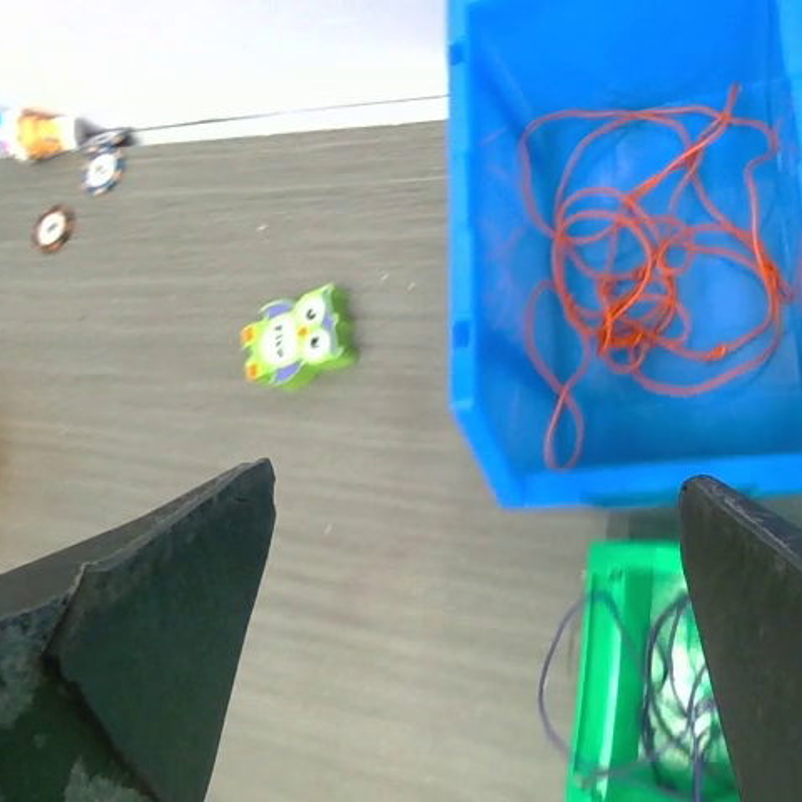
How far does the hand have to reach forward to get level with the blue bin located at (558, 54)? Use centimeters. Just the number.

28.6

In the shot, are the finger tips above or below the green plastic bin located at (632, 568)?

above

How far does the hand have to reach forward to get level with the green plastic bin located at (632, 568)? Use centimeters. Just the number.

6.2

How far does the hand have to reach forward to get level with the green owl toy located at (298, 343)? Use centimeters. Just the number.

22.6

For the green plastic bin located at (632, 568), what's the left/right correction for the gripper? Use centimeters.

6.6 to the right

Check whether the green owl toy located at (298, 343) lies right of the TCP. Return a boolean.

false

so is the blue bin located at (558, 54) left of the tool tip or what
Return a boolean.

false

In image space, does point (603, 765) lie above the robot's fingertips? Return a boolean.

false

